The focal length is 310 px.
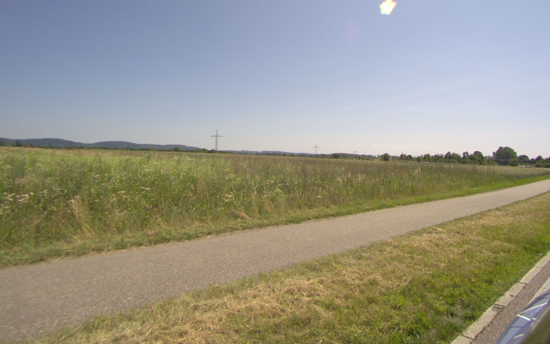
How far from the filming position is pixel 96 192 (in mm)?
10909

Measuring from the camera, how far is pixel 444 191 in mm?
18683

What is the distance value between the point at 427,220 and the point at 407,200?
424 cm

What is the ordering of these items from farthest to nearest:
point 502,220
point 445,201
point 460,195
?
1. point 460,195
2. point 445,201
3. point 502,220

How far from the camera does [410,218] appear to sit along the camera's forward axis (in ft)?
33.3

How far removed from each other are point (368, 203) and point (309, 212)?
3.38 m

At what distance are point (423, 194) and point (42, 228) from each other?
16.4 meters

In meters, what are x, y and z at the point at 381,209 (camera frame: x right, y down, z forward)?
(4.22, 1.41, 12.07)

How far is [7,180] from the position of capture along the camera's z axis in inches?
441

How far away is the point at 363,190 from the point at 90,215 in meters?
11.2

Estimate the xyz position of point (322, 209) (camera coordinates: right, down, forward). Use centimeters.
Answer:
(170, 127, 1091)

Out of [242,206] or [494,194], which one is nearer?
[242,206]

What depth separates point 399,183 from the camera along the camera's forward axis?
1669 centimetres

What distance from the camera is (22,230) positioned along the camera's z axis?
6.30 metres

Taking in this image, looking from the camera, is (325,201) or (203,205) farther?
(325,201)

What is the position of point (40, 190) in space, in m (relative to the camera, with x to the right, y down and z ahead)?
(-7.75, 0.57, 10.30)

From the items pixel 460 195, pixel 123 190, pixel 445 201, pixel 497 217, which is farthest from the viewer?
pixel 460 195

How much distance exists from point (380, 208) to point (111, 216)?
30.7ft

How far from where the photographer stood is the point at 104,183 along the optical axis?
40.6 ft

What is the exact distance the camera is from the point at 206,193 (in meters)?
12.9

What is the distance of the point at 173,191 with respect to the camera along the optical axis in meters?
12.3

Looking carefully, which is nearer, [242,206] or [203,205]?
[242,206]

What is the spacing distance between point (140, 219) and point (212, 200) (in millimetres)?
2637
